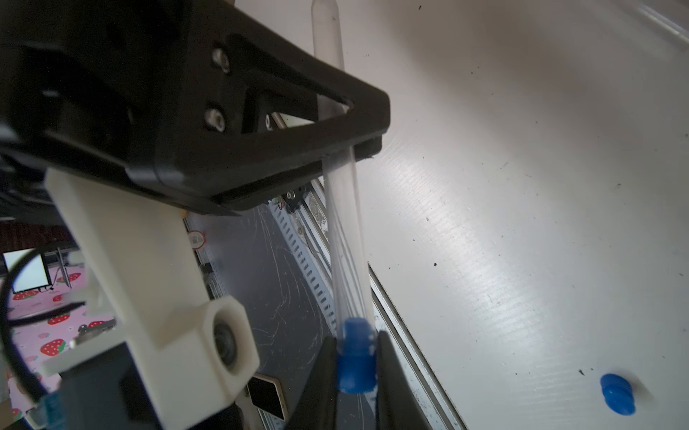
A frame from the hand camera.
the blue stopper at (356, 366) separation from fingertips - 1.5 centimetres.
